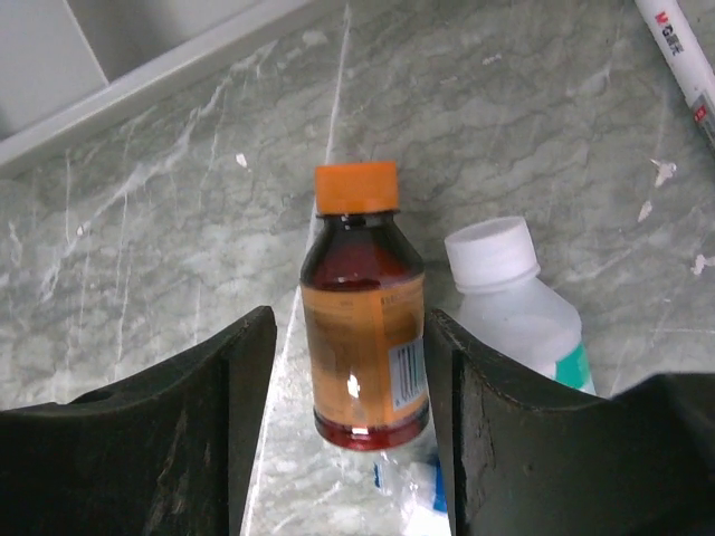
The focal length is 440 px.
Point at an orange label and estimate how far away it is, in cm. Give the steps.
Pixel: (363, 334)
Endpoints: (363, 292), (374, 427)
Span in the image = √((374 − 363)² + (427 − 292)²) = 135 px
Physical span ≈ 4.7 cm
Depth = focal length × physical span / span in the image = 440 × 4.7 / 135 = 15.3 cm
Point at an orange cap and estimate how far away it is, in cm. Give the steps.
Pixel: (349, 189)
Endpoints: (316, 189), (397, 186)
Span in the image = √((397 − 316)² + (189 − 186)²) = 81 px
Physical span ≈ 2.7 cm
Depth = focal length × physical span / span in the image = 440 × 2.7 / 81 = 14.7 cm
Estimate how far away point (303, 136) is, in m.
0.173
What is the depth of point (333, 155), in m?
0.174
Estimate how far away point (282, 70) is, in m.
0.168
